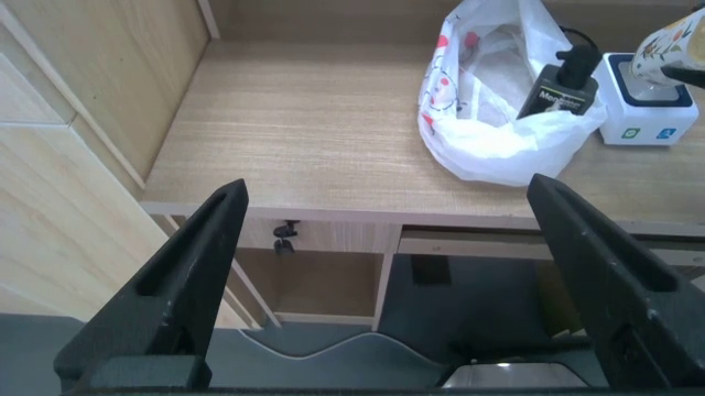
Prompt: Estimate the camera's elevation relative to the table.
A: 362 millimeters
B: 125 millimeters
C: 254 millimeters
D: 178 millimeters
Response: A

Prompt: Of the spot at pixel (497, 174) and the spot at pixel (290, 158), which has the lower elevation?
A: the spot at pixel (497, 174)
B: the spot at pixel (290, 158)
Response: B

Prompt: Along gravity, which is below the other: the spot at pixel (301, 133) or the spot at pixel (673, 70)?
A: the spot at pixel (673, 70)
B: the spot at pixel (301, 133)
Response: B

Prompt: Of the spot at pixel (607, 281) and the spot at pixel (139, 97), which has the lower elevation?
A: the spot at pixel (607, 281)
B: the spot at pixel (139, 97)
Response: B

